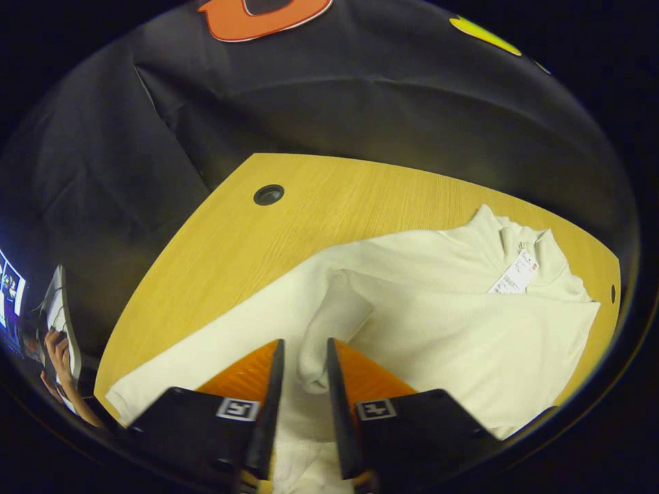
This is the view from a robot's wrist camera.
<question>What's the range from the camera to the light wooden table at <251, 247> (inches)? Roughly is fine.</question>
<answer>12 inches, roughly.</answer>
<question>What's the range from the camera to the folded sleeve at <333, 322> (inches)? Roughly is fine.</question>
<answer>7 inches, roughly.</answer>
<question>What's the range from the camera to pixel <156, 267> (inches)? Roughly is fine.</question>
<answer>11 inches, roughly.</answer>
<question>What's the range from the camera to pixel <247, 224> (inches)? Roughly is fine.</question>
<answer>13 inches, roughly.</answer>
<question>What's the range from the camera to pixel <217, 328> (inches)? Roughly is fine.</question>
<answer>8 inches, roughly.</answer>
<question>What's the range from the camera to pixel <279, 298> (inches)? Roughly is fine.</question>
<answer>9 inches, roughly.</answer>
